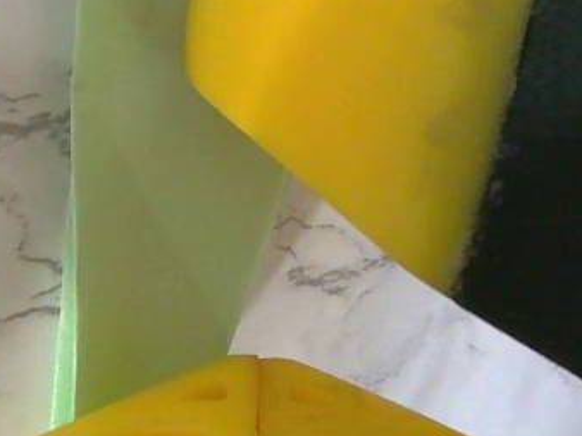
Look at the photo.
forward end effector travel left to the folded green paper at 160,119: 6 mm
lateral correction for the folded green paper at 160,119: left
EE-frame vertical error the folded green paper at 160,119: up by 40 mm
